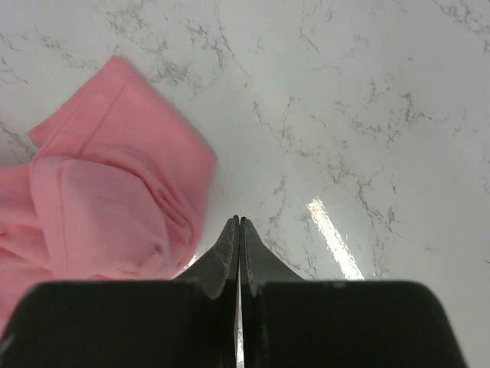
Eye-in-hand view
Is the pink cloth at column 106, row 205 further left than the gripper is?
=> yep
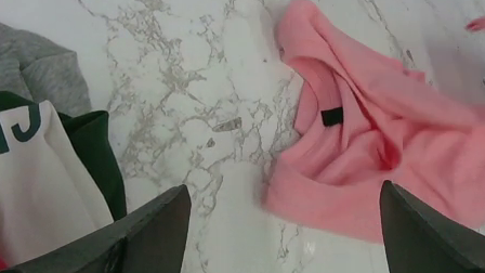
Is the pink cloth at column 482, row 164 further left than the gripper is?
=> nope
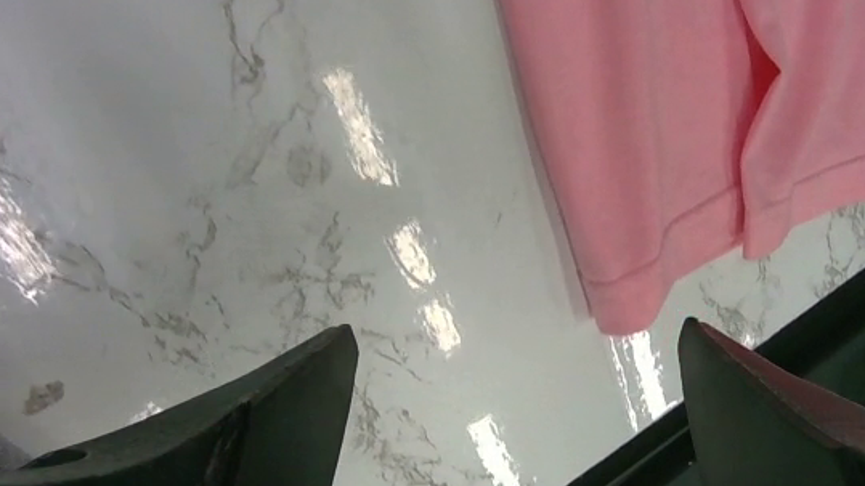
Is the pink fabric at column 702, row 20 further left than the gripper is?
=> nope
